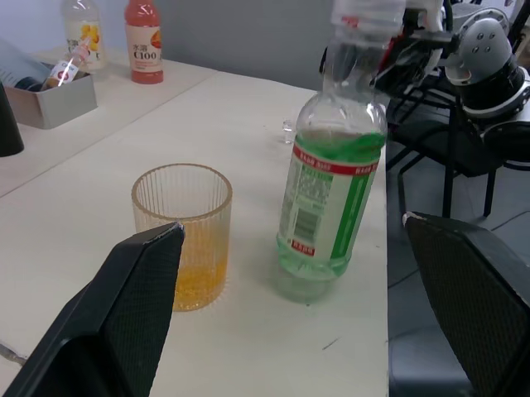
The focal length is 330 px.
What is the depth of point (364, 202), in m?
0.237
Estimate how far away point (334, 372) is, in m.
0.227
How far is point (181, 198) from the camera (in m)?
0.254
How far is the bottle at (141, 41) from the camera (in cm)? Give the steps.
Physical size ≈ 6.2 cm
Edge pixels: (127, 42), (161, 41)
Apparent size = sqrt((161 - 127)^2 + (42 - 41)^2) = 34 px
Distance from the camera = focal length * physical size / apparent size = 330 * 6.2 / 34 = 60.2 cm
